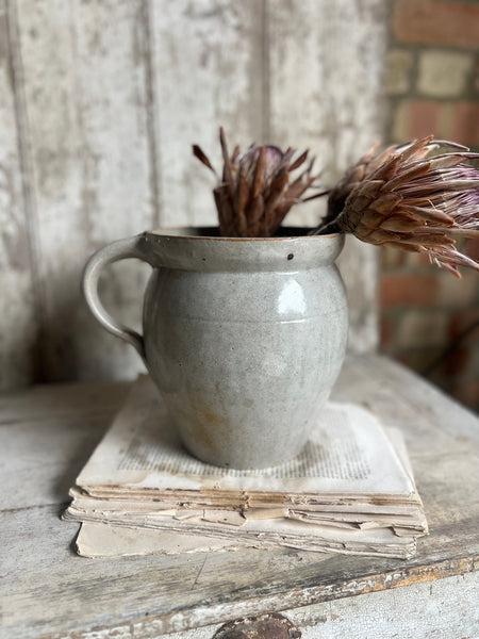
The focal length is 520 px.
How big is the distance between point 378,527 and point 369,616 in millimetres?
67

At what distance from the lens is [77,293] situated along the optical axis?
2.65 ft

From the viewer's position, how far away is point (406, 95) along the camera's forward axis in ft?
3.35

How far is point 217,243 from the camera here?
1.44 feet

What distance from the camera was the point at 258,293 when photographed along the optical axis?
0.45 metres

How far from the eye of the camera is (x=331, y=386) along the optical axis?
0.52m

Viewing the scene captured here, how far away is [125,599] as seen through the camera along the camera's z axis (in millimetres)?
381

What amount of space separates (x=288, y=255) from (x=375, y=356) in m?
0.54

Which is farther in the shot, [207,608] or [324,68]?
[324,68]

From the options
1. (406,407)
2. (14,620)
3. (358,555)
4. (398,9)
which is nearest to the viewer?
(14,620)

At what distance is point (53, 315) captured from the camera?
0.81 m

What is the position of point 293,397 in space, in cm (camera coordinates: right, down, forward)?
(5, 7, 48)

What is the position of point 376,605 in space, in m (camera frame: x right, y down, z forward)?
(0.11, 0.23, 0.41)

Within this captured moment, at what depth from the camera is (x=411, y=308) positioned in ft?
3.72

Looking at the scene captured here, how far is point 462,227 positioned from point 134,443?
385 mm

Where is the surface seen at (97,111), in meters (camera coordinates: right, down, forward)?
(-0.21, -0.31, 0.76)

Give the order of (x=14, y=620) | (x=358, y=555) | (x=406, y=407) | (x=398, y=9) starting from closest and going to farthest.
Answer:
(x=14, y=620) → (x=358, y=555) → (x=406, y=407) → (x=398, y=9)

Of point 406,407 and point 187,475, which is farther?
point 406,407

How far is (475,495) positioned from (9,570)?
0.42 m

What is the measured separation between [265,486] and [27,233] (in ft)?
1.75

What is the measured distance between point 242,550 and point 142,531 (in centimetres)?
9

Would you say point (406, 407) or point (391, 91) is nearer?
point (406, 407)

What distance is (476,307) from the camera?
3.85 ft
